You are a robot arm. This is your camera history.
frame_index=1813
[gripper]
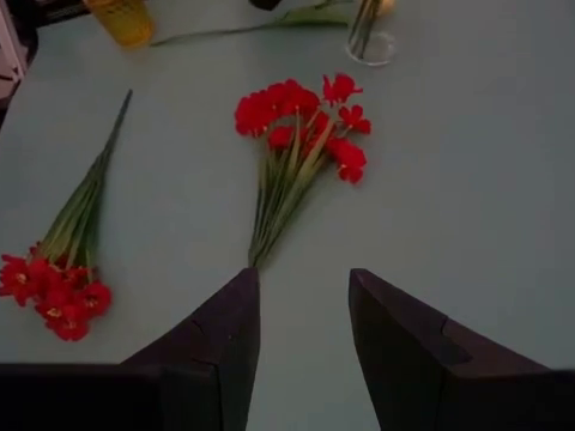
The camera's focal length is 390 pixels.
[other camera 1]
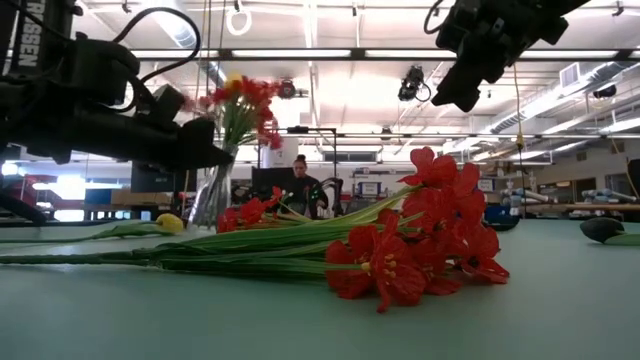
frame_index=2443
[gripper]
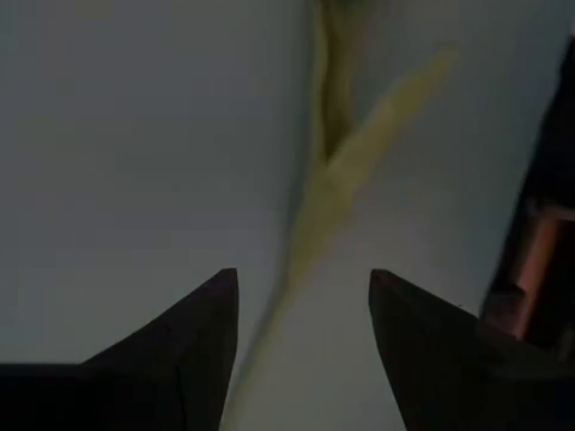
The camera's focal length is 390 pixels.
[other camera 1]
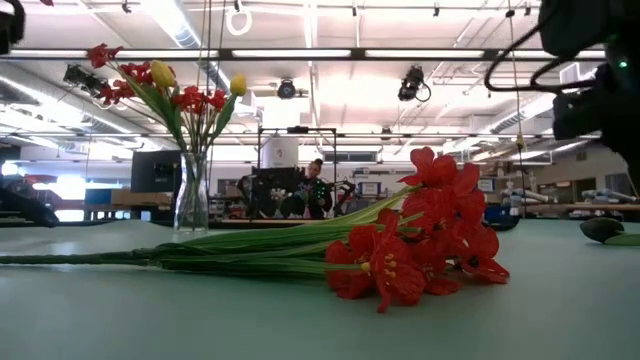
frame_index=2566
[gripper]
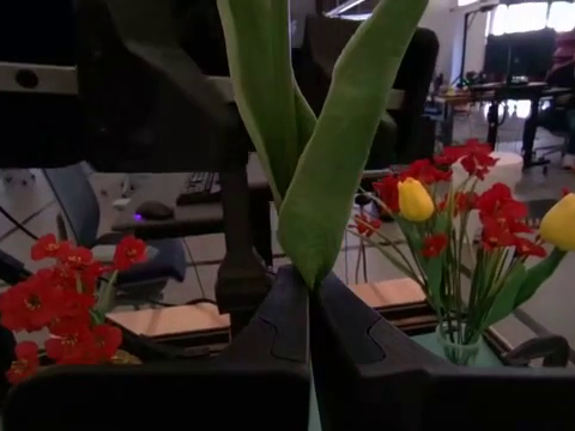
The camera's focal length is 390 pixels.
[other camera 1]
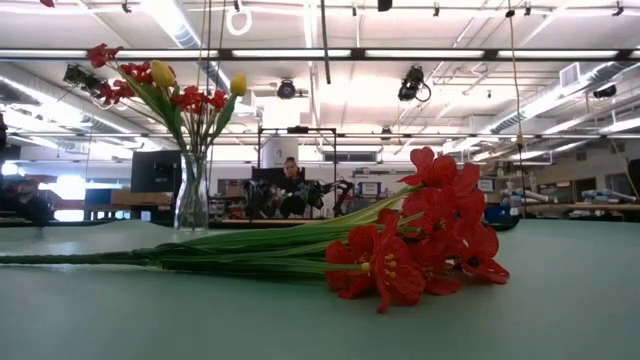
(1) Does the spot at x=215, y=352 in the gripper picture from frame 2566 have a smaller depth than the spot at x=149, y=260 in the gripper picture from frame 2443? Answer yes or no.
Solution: no
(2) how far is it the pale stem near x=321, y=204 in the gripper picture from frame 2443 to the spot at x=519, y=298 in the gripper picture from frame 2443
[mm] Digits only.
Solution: 105
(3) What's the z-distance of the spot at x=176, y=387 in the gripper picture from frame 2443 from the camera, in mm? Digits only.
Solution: 54
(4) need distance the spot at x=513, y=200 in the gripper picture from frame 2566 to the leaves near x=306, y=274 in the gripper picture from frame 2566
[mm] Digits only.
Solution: 385
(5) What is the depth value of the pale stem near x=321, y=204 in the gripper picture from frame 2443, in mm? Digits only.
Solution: 155
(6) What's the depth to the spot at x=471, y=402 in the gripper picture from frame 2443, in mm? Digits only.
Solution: 62
